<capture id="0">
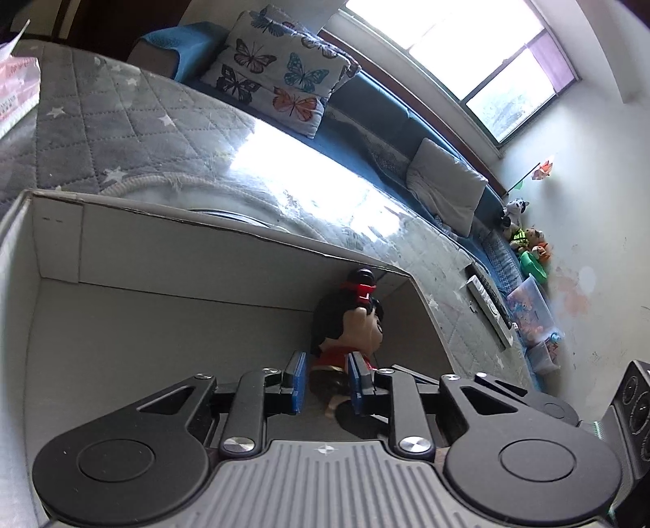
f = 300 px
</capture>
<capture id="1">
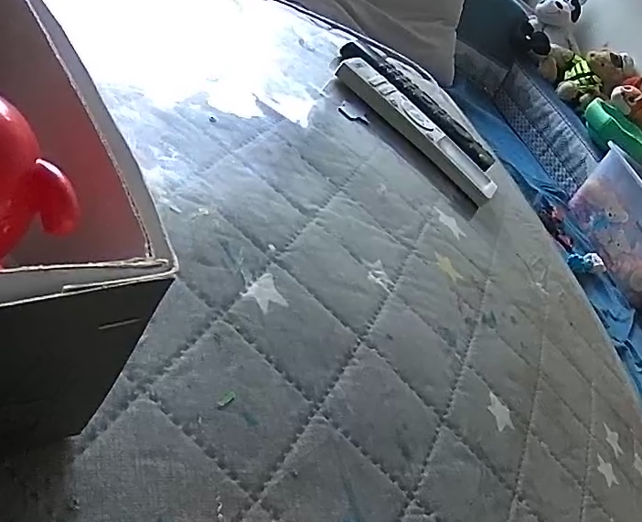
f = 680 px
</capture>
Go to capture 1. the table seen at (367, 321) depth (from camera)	32 centimetres
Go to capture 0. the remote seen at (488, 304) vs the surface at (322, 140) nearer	The remote seen at (488, 304)
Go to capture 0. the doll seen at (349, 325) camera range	19 centimetres
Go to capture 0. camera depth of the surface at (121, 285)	15 centimetres
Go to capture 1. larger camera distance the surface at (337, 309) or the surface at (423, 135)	The surface at (423, 135)
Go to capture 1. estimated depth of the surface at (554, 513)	31 centimetres
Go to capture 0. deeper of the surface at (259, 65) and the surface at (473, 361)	The surface at (259, 65)
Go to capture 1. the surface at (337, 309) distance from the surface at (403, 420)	6 centimetres
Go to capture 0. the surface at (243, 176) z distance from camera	29 centimetres
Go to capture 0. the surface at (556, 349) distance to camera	150 centimetres
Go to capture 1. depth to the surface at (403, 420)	28 centimetres
